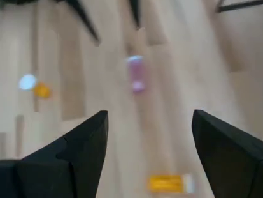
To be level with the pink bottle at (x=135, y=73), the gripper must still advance 0.27 metres.
